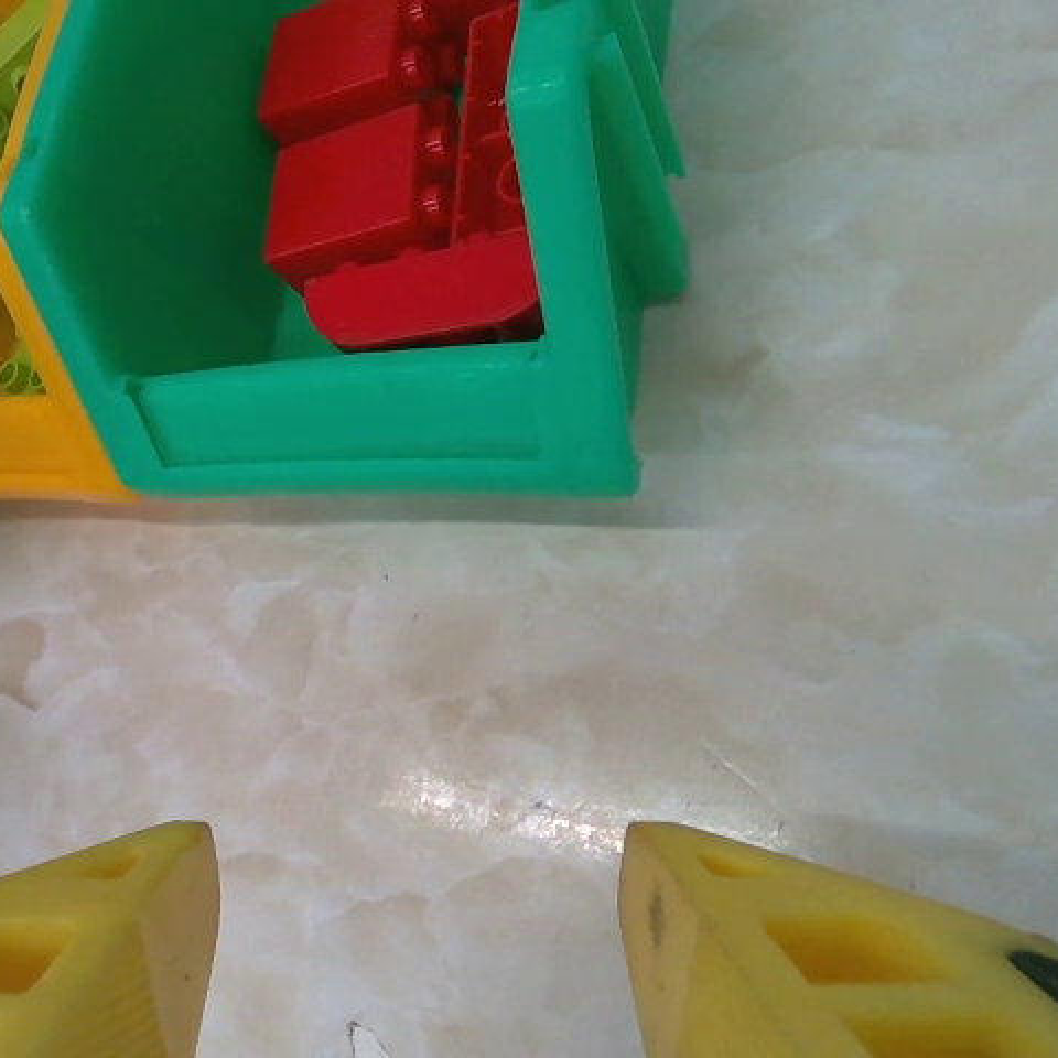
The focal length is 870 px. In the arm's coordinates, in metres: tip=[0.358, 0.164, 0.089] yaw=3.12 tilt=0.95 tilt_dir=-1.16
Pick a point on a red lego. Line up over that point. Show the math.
Red lego: pixel (353, 60)
Spot straight below the gripper: (635, 872)
Error right in the picture ≈ -0.038 m
Error up in the picture ≈ 0.182 m
Picture right, in the arm's axes = (cos(yaw), sin(yaw)) = (cos(3.12), sin(3.12)) = (-1.000, 0.022)
Picture up, in the arm's axes = (-sin(yaw), cos(yaw)) = (-0.022, -1.000)
Move = error right · picture right + error up · picture up = -0.038 · (-1.000, 0.022) + 0.182 · (-0.022, -1.000) = (0.034, -0.183) m
Target = tip + move = (0.358, 0.164) + (0.034, -0.183) = (0.392, -0.019) m
Distance to move = √(0.034² + (-0.183)²) = 0.186 m
Already lined up (within 0.02 m)? 0.186 ≥ 0.02, so no
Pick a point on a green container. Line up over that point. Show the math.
Green container: pixel (217, 395)
Spot straight below the gripper: (635, 872)
Error right in the picture ≈ -0.064 m
Error up in the picture ≈ 0.093 m
Picture right, in the arm's axes = (cos(yaw), sin(yaw)) = (cos(3.12), sin(3.12)) = (-1.000, 0.022)
Picture up, in the arm's axes = (-sin(yaw), cos(yaw)) = (-0.022, -1.000)
Move = error right · picture right + error up · picture up = -0.064 · (-1.000, 0.022) + 0.093 · (-0.022, -1.000) = (0.062, -0.094) m
Target = tip + move = (0.358, 0.164) + (0.062, -0.094) = (0.420, 0.070) m
Distance to move = √(0.062² + (-0.094)²) = 0.113 m
Already lined up (within 0.02 m)? 0.113 ≥ 0.02, so no
